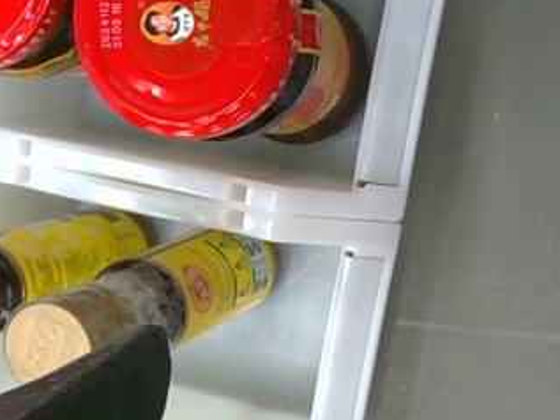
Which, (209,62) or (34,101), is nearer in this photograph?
(209,62)

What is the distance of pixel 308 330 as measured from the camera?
0.34 metres

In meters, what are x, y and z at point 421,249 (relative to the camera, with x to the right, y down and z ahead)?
(0.068, 0.019, 0.325)

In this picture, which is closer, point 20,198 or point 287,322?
point 20,198

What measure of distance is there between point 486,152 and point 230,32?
6.28 inches

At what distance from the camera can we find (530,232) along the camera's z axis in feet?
1.01

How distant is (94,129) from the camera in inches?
14.03

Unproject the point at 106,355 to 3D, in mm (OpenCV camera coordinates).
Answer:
(-30, 26, 125)

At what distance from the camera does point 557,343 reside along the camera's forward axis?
12.17 inches

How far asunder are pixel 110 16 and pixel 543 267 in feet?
0.70

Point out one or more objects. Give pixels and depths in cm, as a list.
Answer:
- red lids (189, 16): 20.1 cm

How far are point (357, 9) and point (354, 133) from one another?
0.06 metres

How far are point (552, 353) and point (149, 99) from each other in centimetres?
21.8

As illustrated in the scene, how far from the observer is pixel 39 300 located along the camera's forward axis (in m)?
0.21

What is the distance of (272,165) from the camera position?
0.34 meters

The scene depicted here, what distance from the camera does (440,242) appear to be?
0.32 metres

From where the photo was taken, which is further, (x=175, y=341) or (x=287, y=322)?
(x=287, y=322)

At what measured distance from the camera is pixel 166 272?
0.819ft
